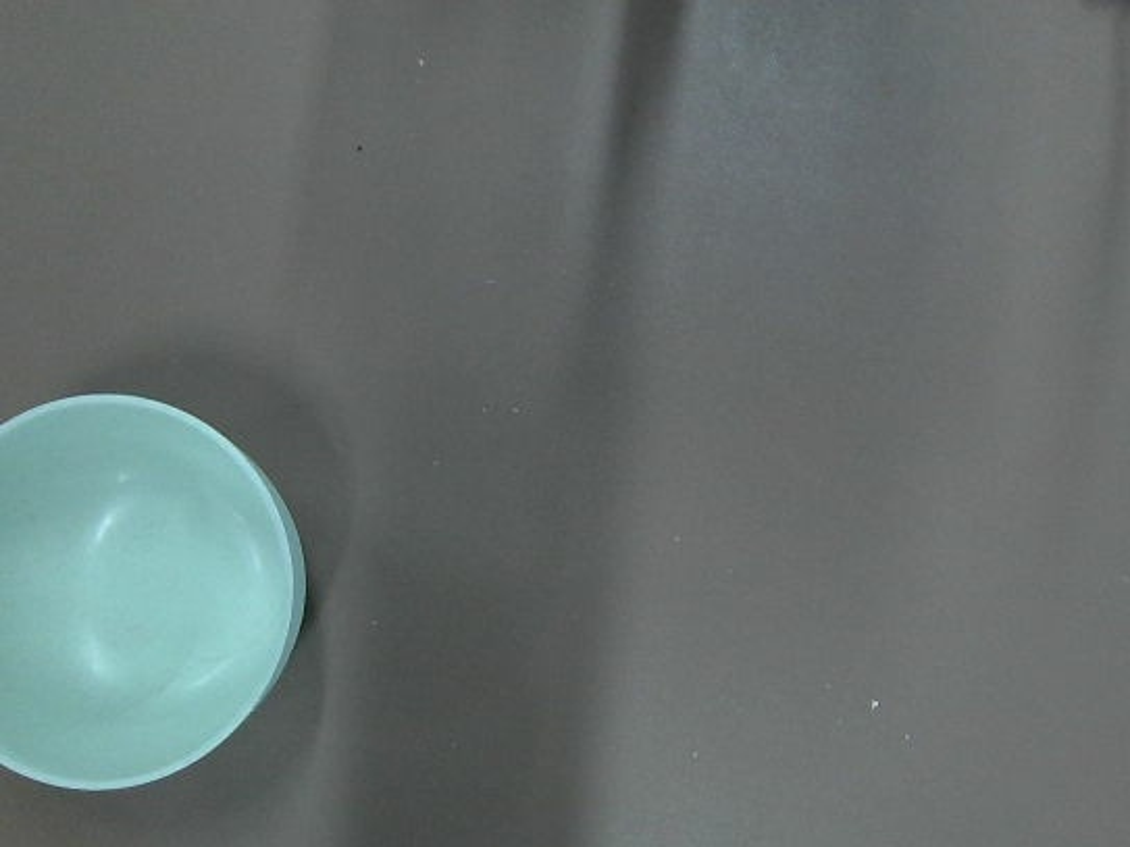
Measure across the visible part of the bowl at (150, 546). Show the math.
Real span ≈ 13.1 cm
Opposite edges: (152, 400), (152, 779)
Span in pixels = 779 - 400 = 379 px
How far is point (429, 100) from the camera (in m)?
0.394
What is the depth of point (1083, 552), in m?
0.378
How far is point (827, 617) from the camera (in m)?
0.378
